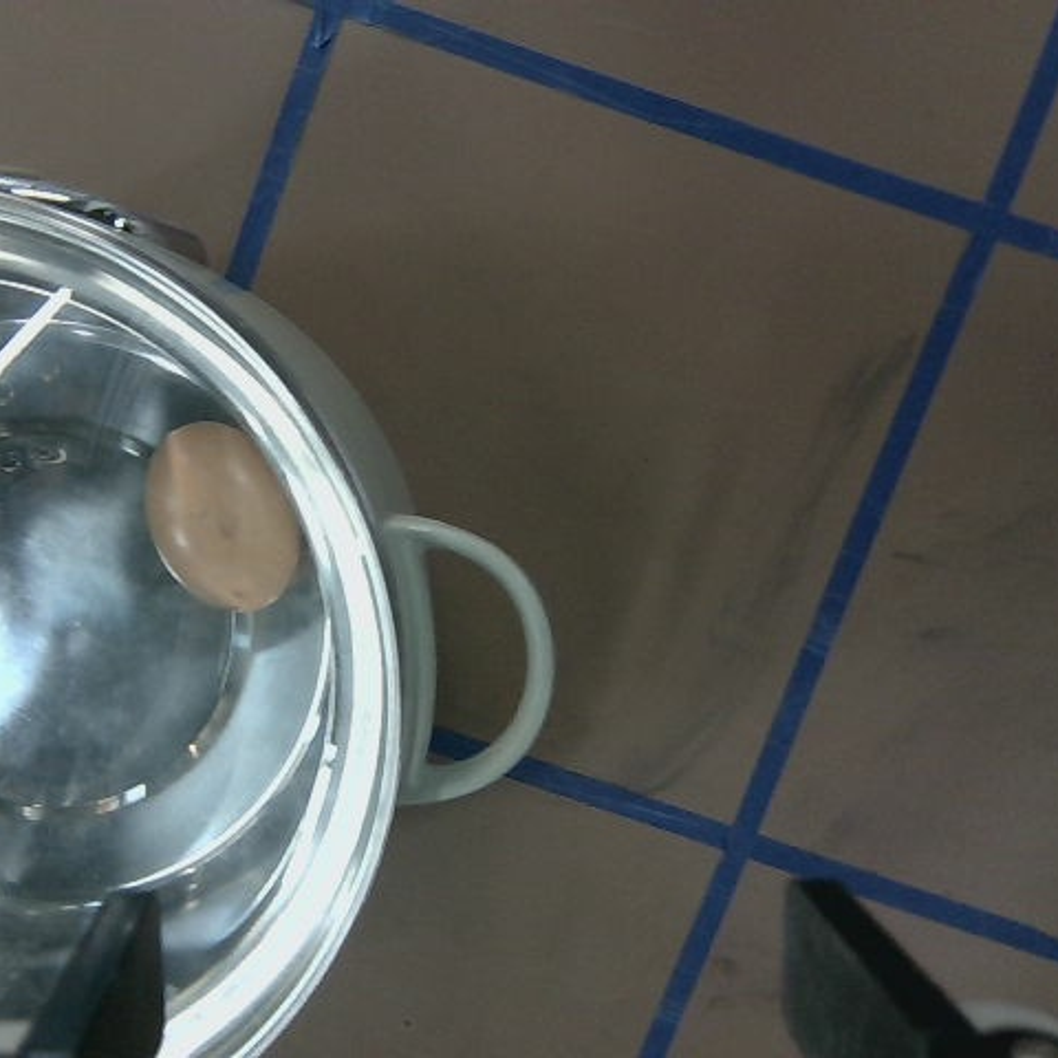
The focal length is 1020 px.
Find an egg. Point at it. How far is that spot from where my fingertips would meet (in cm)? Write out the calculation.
Where the fingertips would meet: at (465, 905), depth ≈ 16.0 cm
Egg: at (223, 527), depth ≈ 29.4 cm
Ahead = object depth - fingertip depth = 29.4 - 16.0 = 13.4 cm
Right of the fingertips ≈ -6.1 cm
Down from the fingertips ≈ -5.8 cm
Distance = sqrt(ahead^2 + right^2 + down^2) = sqrt(13.4^2 + (-6.1)^2 + (-5.8)^2) = 15.8 cm
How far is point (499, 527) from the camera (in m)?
0.37
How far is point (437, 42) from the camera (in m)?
0.36
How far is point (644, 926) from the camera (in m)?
0.38
